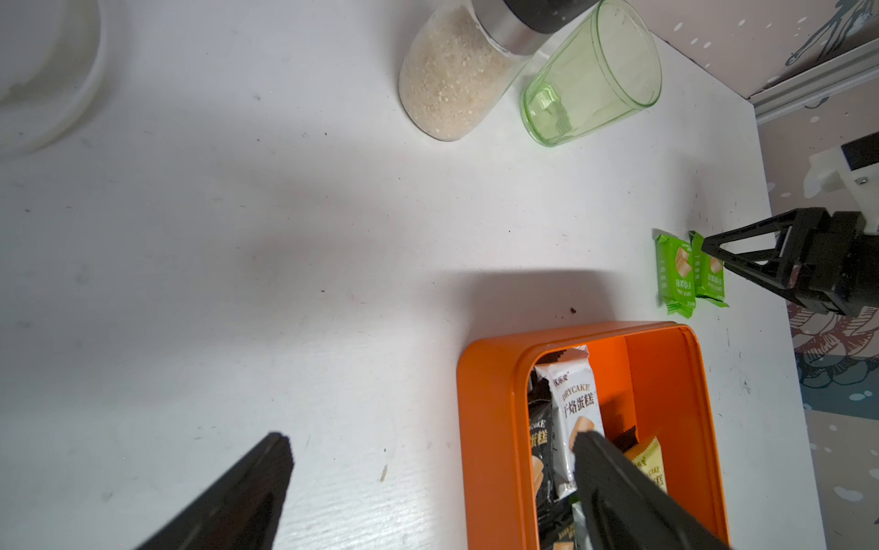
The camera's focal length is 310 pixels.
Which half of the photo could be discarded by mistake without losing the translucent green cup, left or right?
Left.
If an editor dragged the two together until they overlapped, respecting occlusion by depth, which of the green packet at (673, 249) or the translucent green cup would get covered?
The green packet.
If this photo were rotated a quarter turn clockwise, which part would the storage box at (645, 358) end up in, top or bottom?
Bottom.
